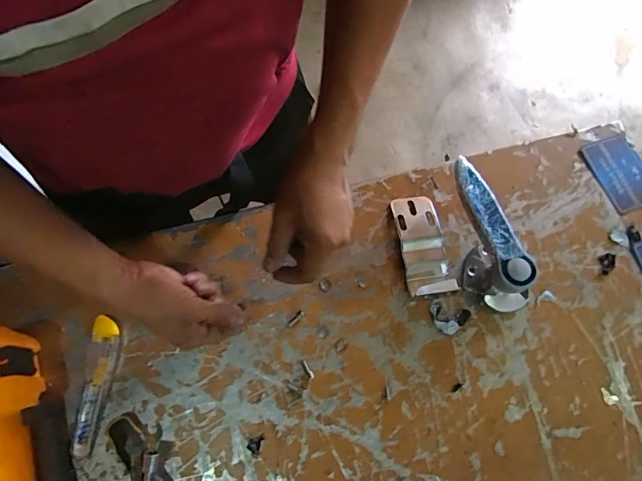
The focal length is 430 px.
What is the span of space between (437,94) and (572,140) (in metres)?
1.064

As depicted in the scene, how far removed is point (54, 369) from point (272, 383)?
26.0cm

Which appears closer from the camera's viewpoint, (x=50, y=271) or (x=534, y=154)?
(x=50, y=271)

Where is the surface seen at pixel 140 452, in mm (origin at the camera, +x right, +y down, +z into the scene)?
(-193, 228, 459)

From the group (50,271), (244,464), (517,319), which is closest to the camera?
(50,271)

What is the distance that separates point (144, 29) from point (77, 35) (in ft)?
0.150

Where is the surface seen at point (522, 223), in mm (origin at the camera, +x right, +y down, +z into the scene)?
(277, -23, 605)

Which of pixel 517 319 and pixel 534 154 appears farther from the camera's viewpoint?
pixel 534 154

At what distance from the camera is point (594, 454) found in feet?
1.660

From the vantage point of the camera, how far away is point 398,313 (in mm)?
554

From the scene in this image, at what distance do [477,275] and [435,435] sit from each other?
20.3cm

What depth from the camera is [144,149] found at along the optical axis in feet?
1.292

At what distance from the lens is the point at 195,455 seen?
1.613 ft

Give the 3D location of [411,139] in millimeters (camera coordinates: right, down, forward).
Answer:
(323, -366, 1575)

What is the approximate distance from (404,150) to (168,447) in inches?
50.54

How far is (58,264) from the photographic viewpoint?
1.267ft

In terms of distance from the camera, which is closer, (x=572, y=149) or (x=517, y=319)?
(x=517, y=319)

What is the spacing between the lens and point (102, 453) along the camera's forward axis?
0.491 metres

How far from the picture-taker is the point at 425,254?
57.0cm

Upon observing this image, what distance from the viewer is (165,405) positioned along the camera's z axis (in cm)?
51.0

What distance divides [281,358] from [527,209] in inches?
15.40

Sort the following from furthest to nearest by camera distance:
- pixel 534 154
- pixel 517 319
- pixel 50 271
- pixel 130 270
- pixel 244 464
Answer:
pixel 534 154 → pixel 517 319 → pixel 244 464 → pixel 130 270 → pixel 50 271

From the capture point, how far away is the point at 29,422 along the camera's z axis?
458 mm
